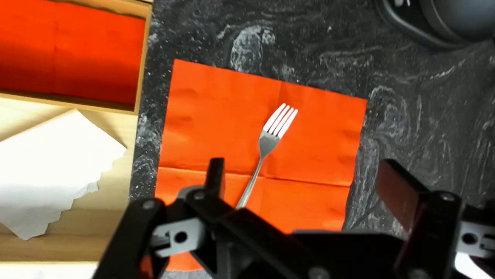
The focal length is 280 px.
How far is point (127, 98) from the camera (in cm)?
43.6
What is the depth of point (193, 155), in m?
0.33
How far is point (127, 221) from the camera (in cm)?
9.9
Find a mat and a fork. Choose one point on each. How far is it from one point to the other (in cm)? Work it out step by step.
Mat: at (212, 116), depth ≈ 32.9 cm
Fork: at (268, 144), depth ≈ 34.8 cm
Gap in the image plane ≈ 7.3 cm
Depth gap = 34.8 - 32.9 = 1.9 cm
Distance = sqrt(gap in the image plane^2 + depth gap^2) = sqrt(7.3^2 + 1.9^2) = 7.5 cm
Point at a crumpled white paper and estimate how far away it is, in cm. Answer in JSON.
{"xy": [50, 167], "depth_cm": 42.0}
